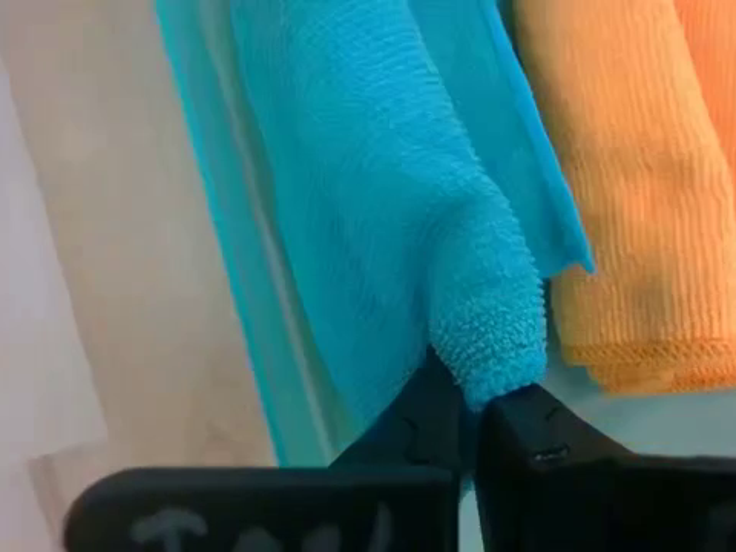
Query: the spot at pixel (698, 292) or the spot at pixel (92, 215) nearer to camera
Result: the spot at pixel (698, 292)
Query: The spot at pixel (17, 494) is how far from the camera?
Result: approximately 13.8cm
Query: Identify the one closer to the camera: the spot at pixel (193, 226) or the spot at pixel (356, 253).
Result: the spot at pixel (356, 253)
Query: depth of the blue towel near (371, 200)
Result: approximately 11.4cm
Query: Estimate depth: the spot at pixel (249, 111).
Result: approximately 15.3cm
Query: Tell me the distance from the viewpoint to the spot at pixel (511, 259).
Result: approximately 9.5cm
